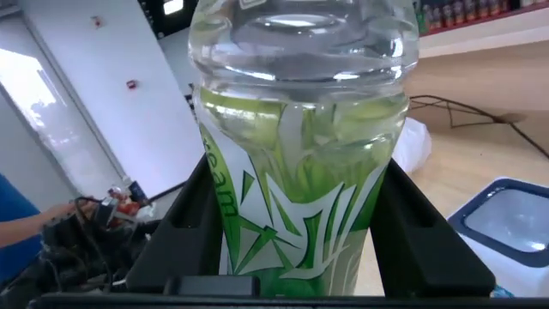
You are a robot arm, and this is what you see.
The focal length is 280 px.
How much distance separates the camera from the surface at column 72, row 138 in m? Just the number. 2.88
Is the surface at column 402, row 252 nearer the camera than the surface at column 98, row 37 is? yes
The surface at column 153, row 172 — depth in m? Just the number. 3.19
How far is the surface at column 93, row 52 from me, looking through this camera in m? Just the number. 2.80
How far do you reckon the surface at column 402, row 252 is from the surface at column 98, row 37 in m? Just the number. 3.46
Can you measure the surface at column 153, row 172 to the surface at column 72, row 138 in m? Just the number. 0.87
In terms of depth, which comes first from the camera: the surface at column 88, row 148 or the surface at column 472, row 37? surface at column 472, row 37
